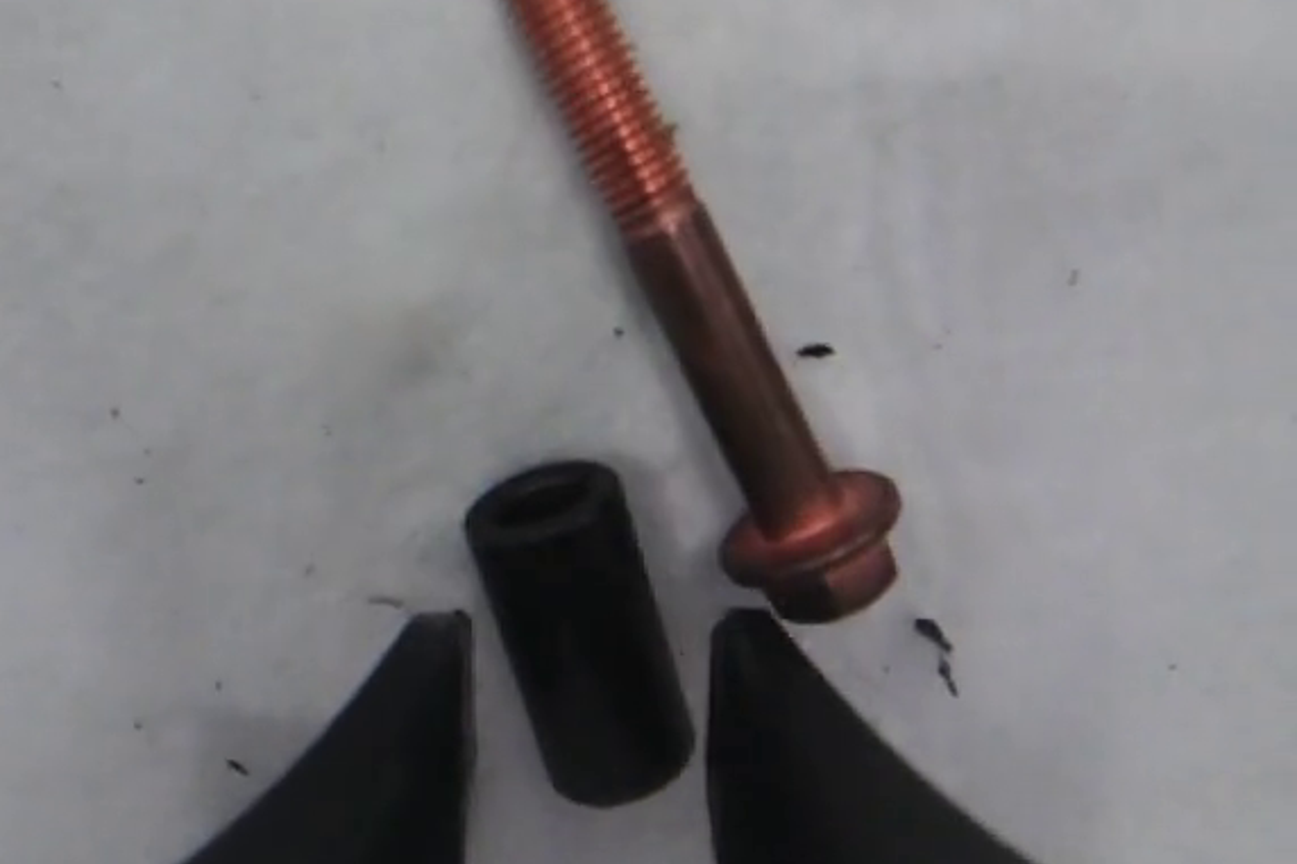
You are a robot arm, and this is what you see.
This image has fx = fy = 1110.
Prompt: From this photo, how wide is the black sleeve (m)?
Response: Roughly 0.017 m

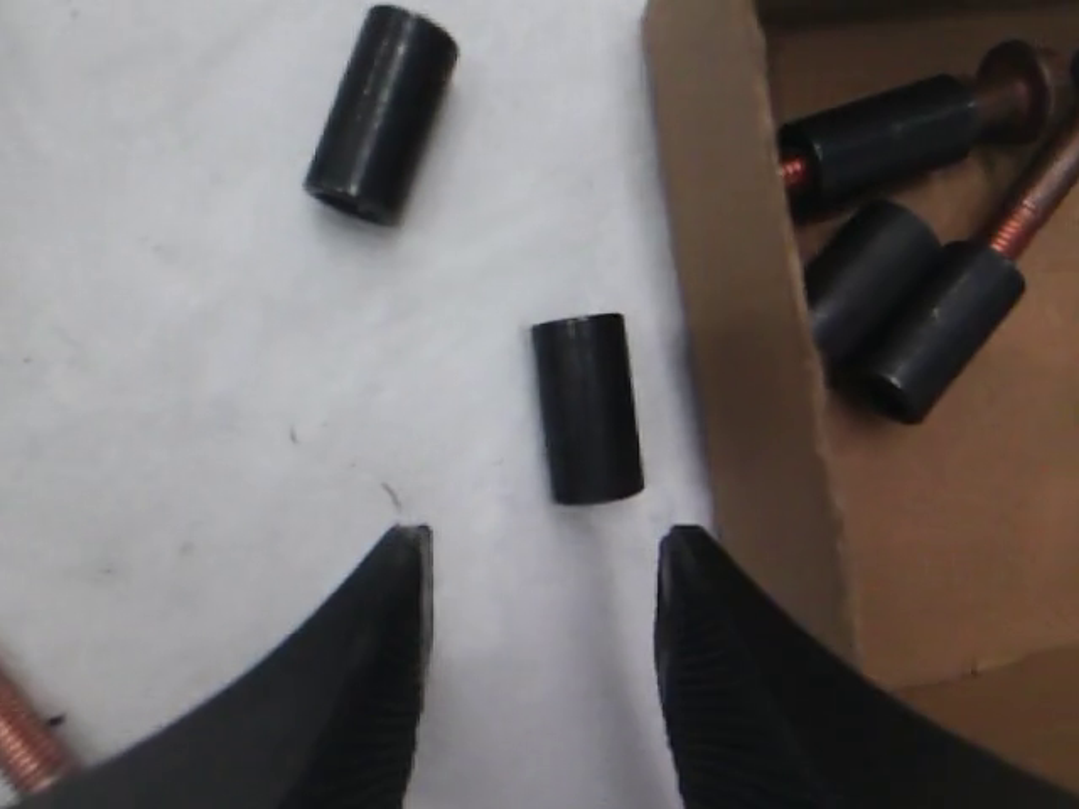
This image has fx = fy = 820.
Prompt: From this photo, how wide is the sleeve (m)?
Response: Roughly 0.017 m

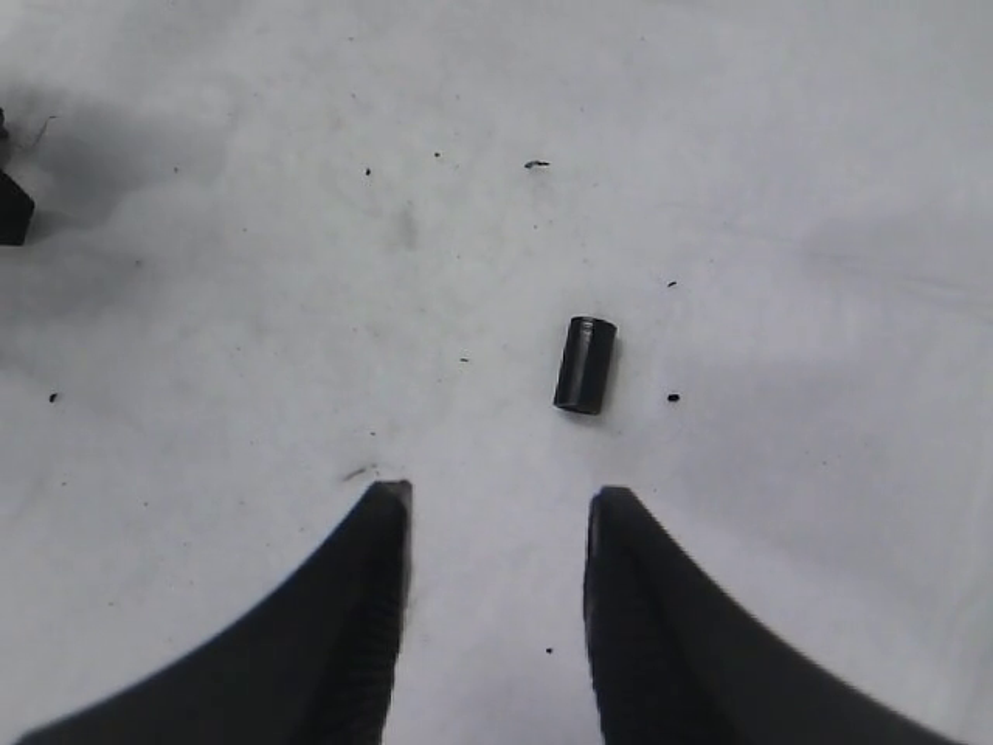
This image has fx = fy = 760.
Prompt: From this photo, how wide is the short black sleeve (m)?
Response: Roughly 0.018 m

